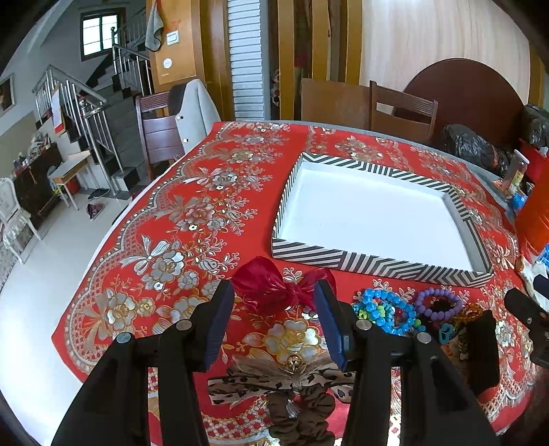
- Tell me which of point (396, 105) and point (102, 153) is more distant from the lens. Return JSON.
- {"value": "point (102, 153)"}
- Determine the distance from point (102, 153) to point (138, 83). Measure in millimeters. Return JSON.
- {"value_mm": 1625}
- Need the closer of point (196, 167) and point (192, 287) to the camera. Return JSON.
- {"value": "point (192, 287)"}
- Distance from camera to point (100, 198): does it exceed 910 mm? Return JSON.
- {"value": true}
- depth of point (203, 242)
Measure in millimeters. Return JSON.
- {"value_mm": 277}
